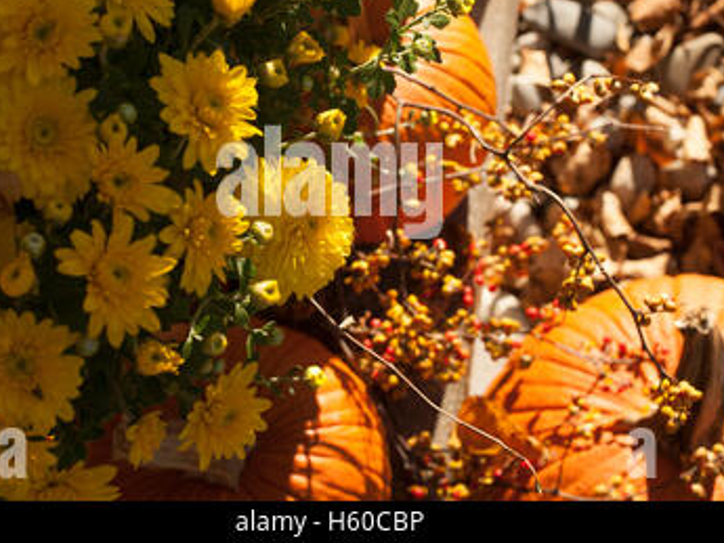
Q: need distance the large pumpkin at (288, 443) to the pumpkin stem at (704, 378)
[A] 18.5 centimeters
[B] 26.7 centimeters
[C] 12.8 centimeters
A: [B]
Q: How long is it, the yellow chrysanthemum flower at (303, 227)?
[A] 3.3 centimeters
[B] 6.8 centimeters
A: [B]
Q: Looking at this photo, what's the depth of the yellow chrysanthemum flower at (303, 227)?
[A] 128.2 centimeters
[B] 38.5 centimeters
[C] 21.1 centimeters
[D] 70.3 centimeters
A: [D]
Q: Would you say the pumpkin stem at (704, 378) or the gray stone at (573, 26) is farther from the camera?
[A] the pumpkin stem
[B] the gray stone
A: [B]
